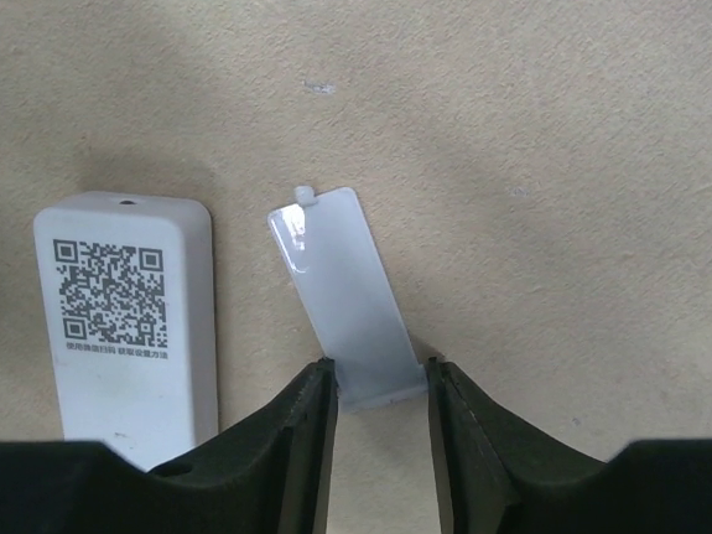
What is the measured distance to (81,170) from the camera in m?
0.14

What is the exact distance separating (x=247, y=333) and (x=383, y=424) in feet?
0.16

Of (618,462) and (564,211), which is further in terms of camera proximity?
(564,211)

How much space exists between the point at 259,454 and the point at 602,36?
113 millimetres

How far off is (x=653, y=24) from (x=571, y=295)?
0.07 meters

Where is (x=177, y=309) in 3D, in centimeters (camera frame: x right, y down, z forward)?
(-4.2, 1.0, 12.9)

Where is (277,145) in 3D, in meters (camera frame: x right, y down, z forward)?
(-0.019, -0.030, 0.134)

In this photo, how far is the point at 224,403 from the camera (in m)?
0.16

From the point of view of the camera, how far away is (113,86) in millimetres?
133

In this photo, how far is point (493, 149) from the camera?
0.13m

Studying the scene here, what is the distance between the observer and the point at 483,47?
12.2 centimetres

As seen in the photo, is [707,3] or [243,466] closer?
[243,466]

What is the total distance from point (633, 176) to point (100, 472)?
0.13 m

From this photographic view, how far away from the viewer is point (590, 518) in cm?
4.3

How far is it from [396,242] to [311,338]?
3.7 centimetres

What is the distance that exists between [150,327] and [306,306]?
4.0 centimetres

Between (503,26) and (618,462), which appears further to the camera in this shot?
(503,26)

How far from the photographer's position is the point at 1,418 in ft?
0.56

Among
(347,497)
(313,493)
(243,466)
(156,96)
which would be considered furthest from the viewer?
(347,497)

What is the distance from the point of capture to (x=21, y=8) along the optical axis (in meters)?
0.13

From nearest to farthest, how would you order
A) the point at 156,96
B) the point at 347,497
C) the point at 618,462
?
the point at 618,462 → the point at 156,96 → the point at 347,497

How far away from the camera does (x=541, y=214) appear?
0.13 m

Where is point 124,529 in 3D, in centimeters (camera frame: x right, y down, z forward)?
(-1.6, 1.8, 3.8)
